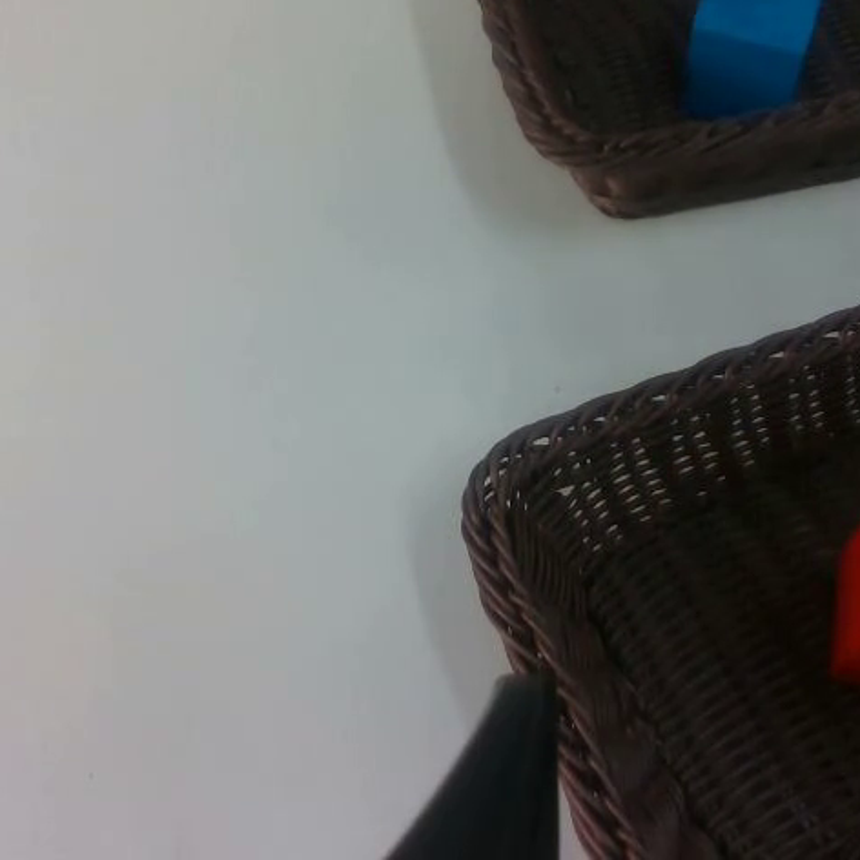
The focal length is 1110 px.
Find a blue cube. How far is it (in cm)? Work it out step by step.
Position in the image: (753, 44)
Edge pixels: (687, 52), (808, 52)
Size in pixels = 808 - 687 = 121 px
Physical size ≈ 5.1 cm
Distance = focal length · physical size / size in pixels = 1110 · 5.1 / 121 = 46.8 cm
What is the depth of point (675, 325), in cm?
48.2
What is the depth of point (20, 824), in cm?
38.3
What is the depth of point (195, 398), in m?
0.465
